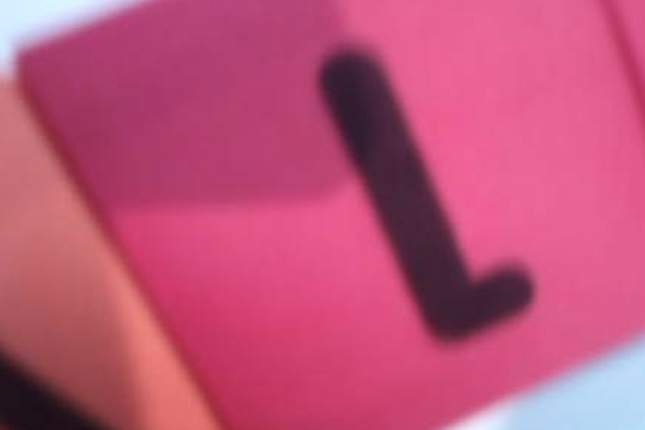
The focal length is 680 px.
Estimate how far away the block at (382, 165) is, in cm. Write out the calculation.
Real size: about 5.4 cm
Opposite edges: (143, 284), (617, 50)
Size in the image = sqrt((617 - 143)^2 + (284 - 50)^2) = 529 px
Depth = focal length * real size / size in the image = 680 * 5.4 / 529 = 6.9 cm
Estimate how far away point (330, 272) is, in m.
0.069
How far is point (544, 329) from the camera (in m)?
0.075
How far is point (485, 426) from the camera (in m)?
0.130
